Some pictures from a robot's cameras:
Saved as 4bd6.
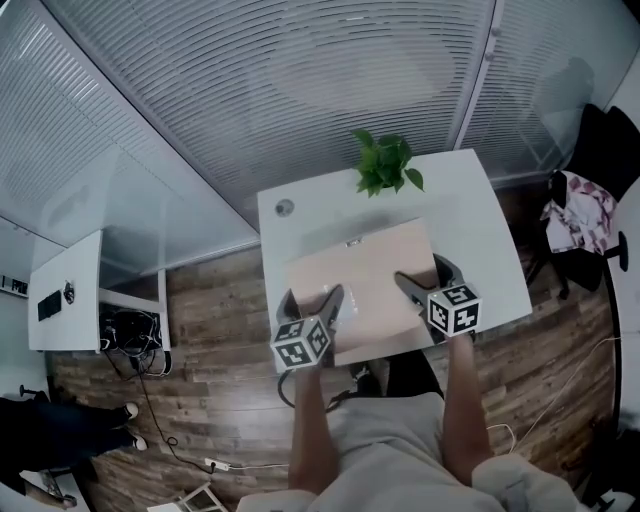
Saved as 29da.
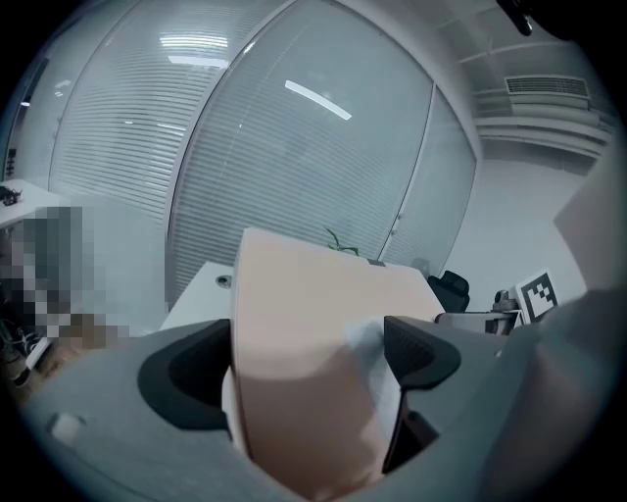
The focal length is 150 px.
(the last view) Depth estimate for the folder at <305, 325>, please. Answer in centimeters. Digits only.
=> 7.3
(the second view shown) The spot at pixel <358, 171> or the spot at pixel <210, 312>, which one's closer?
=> spot at pixel <210, 312>
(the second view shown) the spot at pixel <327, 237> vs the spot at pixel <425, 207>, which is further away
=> spot at pixel <425, 207>
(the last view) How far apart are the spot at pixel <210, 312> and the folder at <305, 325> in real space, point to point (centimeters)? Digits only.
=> 30.3
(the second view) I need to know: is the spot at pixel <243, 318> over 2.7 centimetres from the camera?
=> Yep.
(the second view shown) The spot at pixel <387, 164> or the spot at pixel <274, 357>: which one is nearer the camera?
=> spot at pixel <274, 357>
